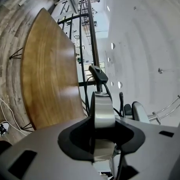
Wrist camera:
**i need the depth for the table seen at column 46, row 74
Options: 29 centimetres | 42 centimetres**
29 centimetres

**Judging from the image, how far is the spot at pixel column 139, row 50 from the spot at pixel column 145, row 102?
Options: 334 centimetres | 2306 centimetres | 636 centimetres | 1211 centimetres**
334 centimetres

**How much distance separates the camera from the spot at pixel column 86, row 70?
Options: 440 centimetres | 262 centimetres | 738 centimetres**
738 centimetres

